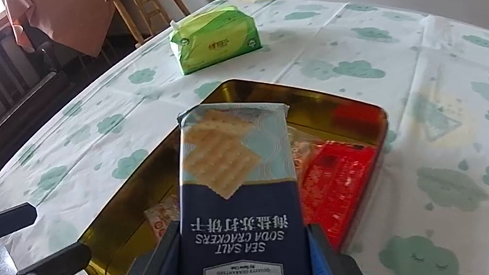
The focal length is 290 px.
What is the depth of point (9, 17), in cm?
143.9
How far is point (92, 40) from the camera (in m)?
1.923
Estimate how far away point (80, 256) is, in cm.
15.0
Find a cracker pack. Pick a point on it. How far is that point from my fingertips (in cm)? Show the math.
Where the fingertips would meet: at (246, 231), depth ≈ 12.9 cm
Cracker pack: at (238, 203), depth ≈ 11.9 cm
Ahead = object depth − fingertip depth = 11.9 − 12.9 = -1.0 cm
Right of the fingertips ≈ -0.3 cm
Down from the fingertips ≈ -1.5 cm
Total distance = √(ahead² + right² + down²) = √((-1.0)² + (-0.3)² + (-1.5)²) = 1.8 cm
